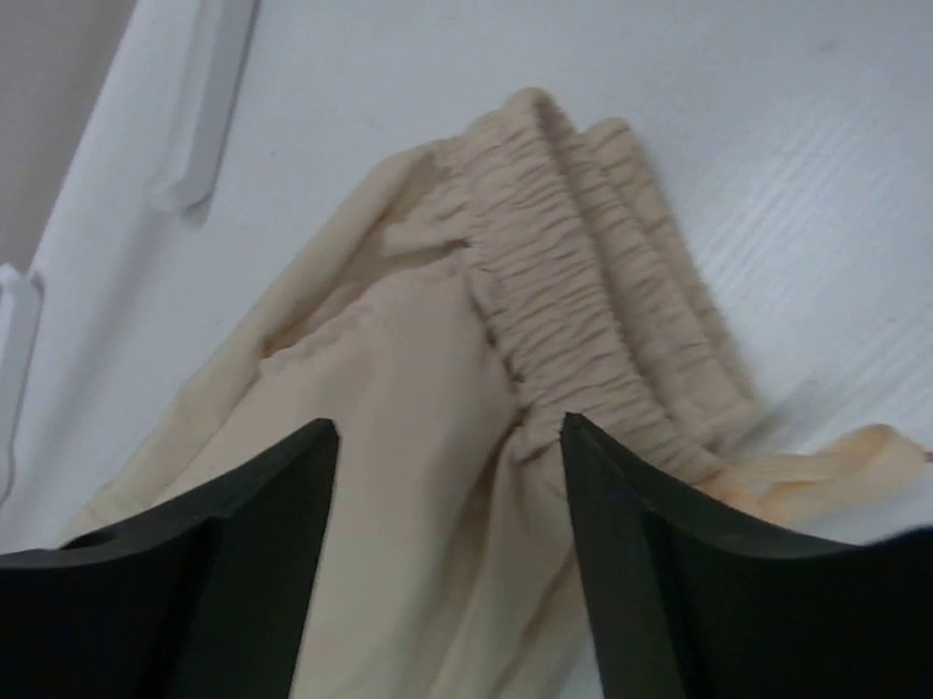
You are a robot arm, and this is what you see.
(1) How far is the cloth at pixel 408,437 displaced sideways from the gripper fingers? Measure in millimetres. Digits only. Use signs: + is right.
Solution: -16
